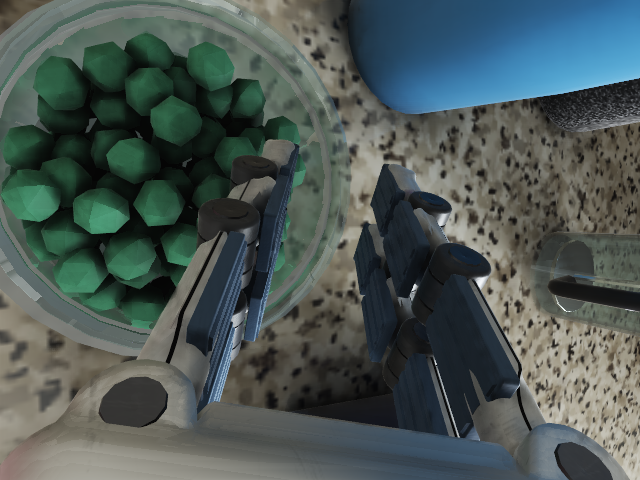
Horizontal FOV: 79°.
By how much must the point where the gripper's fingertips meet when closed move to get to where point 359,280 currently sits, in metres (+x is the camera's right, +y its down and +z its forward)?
(0.013, 0.021, 0.009)

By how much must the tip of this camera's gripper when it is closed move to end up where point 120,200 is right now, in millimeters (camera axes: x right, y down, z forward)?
(-83, -11, 5)

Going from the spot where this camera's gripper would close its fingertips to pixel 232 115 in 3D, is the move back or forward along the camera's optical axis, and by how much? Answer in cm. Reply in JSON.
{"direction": "forward", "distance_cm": 4.1}

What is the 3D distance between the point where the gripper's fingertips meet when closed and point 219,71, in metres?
0.084

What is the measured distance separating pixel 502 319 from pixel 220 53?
33.8cm

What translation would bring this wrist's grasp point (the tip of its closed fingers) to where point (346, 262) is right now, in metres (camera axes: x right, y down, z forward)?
(0.016, 0.021, 0.134)

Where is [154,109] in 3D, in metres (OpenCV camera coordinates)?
(-0.066, -0.052, 0.154)

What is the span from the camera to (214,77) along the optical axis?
0.166 m

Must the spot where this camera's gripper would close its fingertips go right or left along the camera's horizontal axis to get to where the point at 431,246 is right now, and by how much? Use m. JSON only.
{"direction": "right", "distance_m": 0.029}

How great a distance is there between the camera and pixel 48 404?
20.1 cm

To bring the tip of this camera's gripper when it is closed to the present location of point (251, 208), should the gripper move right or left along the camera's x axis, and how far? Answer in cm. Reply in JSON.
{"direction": "left", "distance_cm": 2.1}

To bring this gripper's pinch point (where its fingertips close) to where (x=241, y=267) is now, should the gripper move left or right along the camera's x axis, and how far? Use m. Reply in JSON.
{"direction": "left", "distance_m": 0.022}

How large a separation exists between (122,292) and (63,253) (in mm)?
32

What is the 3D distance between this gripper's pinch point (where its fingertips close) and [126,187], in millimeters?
87

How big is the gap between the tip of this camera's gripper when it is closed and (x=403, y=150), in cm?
17.9

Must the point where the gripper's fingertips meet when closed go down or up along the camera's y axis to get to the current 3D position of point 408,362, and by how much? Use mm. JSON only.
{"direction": "down", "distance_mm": 39}

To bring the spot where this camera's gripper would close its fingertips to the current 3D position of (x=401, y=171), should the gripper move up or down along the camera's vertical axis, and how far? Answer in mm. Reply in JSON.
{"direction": "up", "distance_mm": 22}

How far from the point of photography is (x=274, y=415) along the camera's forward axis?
5.5 cm

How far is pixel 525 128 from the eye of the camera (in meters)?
0.372

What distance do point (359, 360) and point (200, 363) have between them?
0.806 feet
